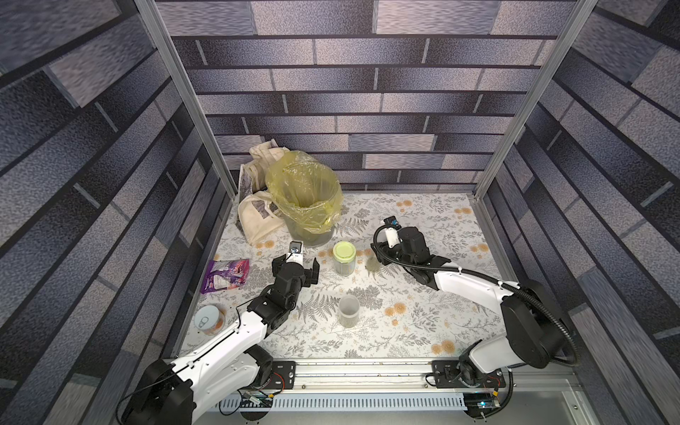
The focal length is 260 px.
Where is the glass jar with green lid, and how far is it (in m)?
(345, 252), 0.873 m
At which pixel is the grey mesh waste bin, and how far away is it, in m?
(305, 237), 1.042 m
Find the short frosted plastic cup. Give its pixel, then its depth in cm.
(349, 305), 76.6 cm
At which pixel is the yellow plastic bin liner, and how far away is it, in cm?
(305, 190), 102.2 cm
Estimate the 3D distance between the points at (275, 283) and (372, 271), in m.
0.44
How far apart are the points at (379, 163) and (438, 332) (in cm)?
71.1
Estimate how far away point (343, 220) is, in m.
1.13
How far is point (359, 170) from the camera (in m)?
1.19
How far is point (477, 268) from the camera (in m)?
0.98
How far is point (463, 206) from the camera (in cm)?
118.7
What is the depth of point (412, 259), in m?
0.68
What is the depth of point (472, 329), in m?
0.84
